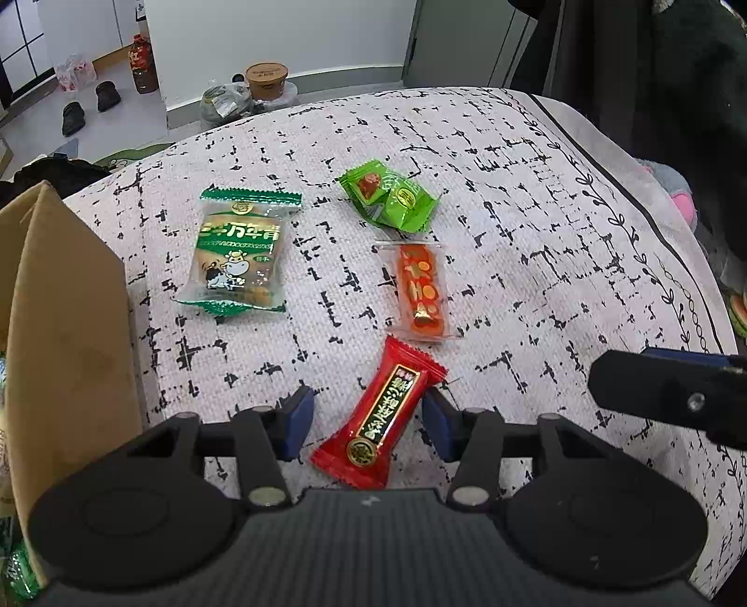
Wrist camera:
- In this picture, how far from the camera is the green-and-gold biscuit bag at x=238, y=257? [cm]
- 17 centimetres
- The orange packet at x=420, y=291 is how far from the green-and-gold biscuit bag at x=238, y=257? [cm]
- 10 centimetres
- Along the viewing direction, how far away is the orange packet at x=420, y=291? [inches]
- 7 inches
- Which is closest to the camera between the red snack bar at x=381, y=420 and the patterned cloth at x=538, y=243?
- the red snack bar
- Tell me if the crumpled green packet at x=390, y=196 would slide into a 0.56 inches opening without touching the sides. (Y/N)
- N
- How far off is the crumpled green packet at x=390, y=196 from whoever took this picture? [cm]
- 19 centimetres
